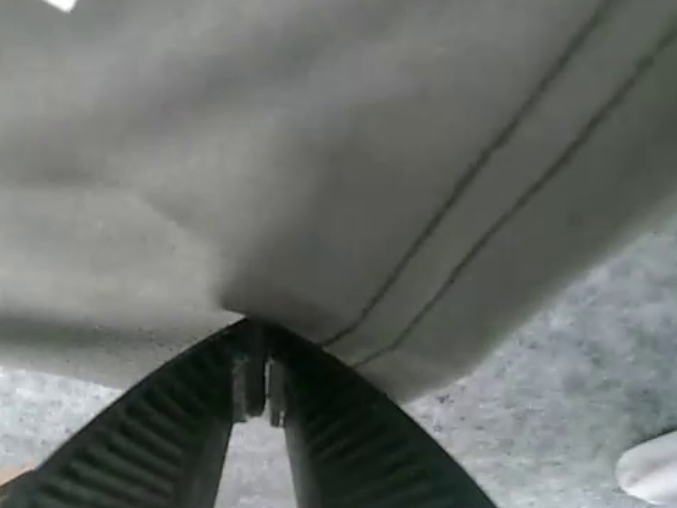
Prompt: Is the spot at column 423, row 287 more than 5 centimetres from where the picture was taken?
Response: Yes.

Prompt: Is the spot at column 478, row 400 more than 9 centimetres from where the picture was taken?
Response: Yes.

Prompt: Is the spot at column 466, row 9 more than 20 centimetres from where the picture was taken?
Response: No.

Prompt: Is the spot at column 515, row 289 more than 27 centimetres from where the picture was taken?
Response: No.

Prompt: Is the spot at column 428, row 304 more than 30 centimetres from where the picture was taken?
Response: No.

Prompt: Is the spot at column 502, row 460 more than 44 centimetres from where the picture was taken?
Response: No.

